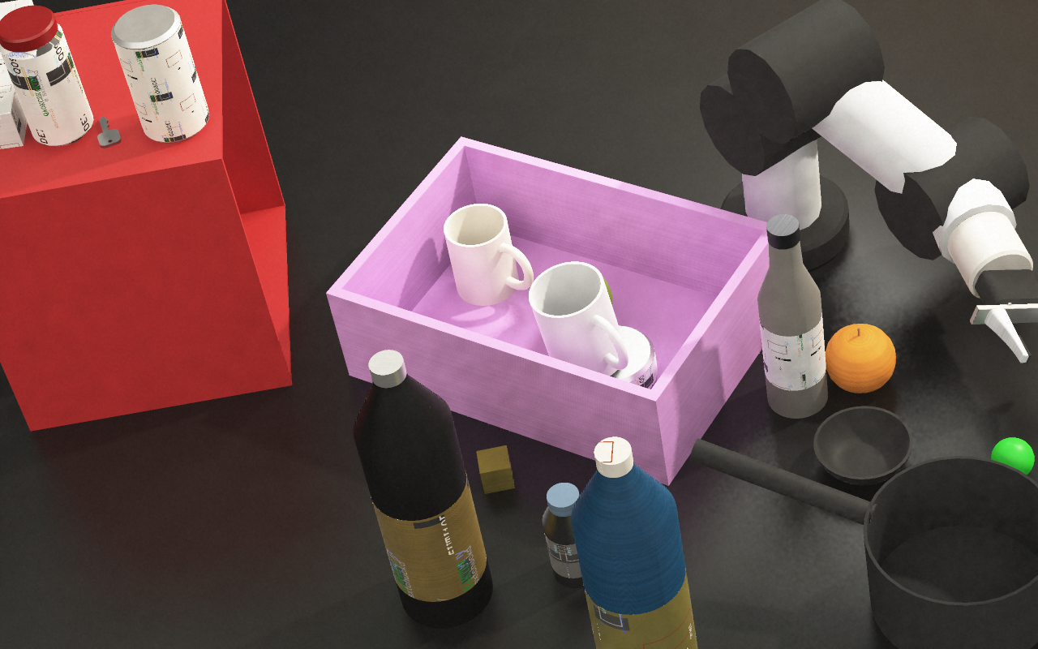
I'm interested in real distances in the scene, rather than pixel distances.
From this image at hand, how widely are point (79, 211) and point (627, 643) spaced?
690 millimetres

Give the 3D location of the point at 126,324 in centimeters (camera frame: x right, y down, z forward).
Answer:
(-39.7, 0.0, 228.4)

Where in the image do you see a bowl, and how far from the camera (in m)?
(863,444), 2.187 m

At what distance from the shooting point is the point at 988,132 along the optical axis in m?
2.244

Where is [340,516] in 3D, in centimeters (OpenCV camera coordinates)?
(-17.6, 18.9, 222.6)

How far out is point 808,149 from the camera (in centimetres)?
230.8

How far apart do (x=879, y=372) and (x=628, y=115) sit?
54.0 cm

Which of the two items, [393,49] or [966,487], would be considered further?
[393,49]

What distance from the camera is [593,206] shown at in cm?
237.0

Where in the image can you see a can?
(160, 73)

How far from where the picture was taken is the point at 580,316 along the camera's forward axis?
218.5 cm

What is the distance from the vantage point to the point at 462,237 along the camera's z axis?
2.413 meters

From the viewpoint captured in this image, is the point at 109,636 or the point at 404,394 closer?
the point at 404,394

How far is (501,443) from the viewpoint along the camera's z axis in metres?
2.264

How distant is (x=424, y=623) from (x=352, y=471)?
0.219m

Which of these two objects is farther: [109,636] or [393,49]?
[393,49]

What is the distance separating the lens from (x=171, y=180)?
2.162 metres

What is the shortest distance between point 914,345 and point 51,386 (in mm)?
883

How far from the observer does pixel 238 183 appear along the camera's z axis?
99.92 inches
